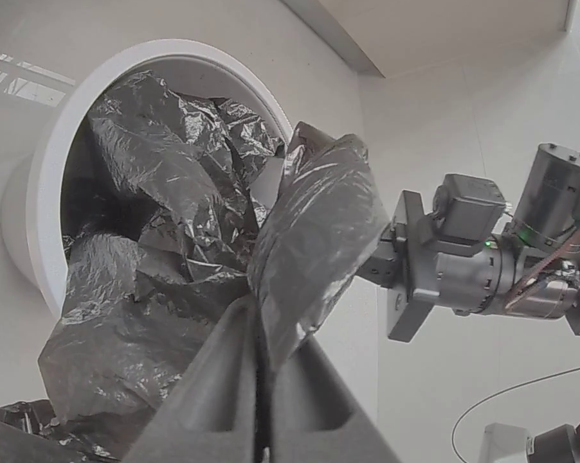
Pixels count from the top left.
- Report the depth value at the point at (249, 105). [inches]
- 10.2 inches
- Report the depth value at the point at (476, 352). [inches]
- 37.8 inches
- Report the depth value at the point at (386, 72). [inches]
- 43.0 inches
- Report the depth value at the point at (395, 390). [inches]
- 42.7 inches
